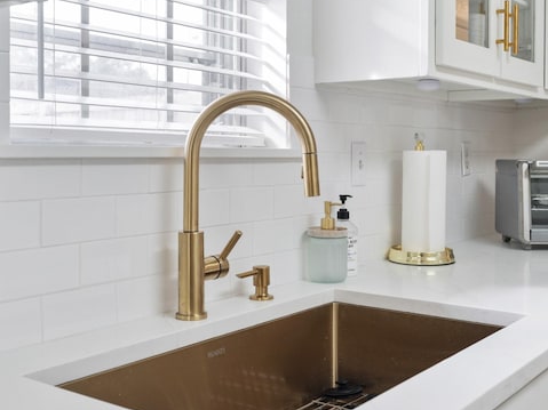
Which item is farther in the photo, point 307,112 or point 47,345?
point 307,112

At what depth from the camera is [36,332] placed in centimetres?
124

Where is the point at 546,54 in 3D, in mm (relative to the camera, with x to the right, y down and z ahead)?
(845, -469, 2290)

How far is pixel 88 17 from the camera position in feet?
4.78

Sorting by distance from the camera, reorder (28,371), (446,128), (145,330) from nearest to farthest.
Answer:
(28,371), (145,330), (446,128)

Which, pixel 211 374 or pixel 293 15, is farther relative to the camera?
pixel 293 15

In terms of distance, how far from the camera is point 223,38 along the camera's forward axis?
5.85 ft

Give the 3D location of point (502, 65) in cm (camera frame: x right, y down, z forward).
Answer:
(63, -38, 203)

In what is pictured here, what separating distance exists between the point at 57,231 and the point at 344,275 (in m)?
0.76

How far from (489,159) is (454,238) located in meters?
0.42

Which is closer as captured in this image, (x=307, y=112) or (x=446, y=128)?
(x=307, y=112)

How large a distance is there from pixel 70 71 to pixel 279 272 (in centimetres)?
67

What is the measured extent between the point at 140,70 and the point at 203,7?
0.20 m

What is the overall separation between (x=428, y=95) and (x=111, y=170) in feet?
4.06

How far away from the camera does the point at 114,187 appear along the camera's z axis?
136 cm

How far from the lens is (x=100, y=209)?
1336 mm

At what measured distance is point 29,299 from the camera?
122cm

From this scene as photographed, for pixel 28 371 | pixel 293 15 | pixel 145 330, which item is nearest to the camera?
pixel 28 371

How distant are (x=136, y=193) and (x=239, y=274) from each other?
0.29 meters

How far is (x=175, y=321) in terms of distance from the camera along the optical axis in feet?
4.58

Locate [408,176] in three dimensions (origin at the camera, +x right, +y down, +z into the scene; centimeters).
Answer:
(38, -8, 207)

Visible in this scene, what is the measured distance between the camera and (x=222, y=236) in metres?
1.60

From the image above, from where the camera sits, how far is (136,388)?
125cm
